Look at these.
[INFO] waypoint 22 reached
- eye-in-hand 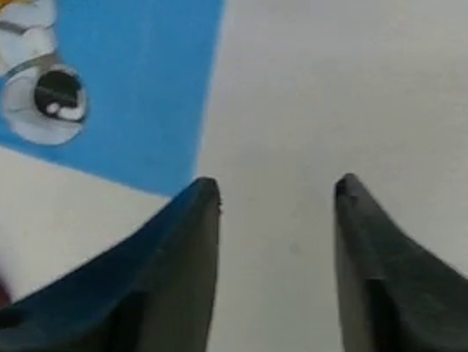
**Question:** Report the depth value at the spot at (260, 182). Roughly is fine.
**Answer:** 26cm

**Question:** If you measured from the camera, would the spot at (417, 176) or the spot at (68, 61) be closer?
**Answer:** the spot at (417, 176)

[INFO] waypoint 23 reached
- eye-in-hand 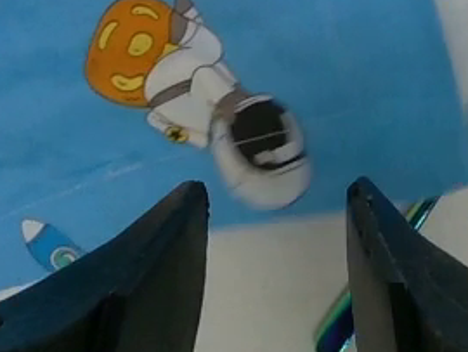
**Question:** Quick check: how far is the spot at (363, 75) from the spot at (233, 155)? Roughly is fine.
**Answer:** 5cm

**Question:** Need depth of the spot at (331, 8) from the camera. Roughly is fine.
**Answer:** 20cm

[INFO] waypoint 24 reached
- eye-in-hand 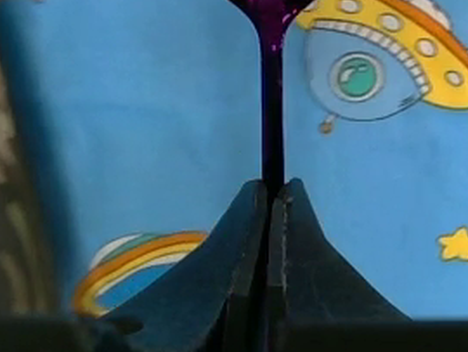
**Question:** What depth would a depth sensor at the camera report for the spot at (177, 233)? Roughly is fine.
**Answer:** 22cm

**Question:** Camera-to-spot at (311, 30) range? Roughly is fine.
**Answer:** 18cm

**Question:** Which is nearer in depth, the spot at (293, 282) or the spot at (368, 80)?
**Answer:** the spot at (293, 282)

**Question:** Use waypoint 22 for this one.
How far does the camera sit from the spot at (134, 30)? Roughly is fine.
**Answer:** 26cm

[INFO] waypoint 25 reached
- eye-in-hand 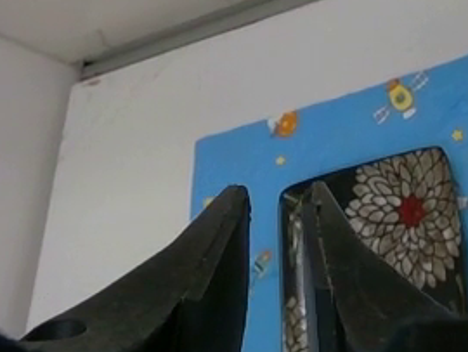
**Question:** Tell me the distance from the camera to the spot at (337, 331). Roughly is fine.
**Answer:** 7cm

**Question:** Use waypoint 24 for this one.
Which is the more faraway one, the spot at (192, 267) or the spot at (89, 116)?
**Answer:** the spot at (89, 116)

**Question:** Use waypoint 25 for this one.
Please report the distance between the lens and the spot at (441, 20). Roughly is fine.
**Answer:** 66cm

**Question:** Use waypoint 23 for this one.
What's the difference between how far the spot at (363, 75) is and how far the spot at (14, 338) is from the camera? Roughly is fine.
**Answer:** 13cm

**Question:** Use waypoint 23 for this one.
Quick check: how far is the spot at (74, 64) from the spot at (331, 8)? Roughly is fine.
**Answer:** 9cm

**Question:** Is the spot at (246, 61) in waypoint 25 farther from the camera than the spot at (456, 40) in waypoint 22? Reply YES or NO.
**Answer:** YES

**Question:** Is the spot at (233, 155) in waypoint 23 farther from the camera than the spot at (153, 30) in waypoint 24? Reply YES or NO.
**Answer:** YES

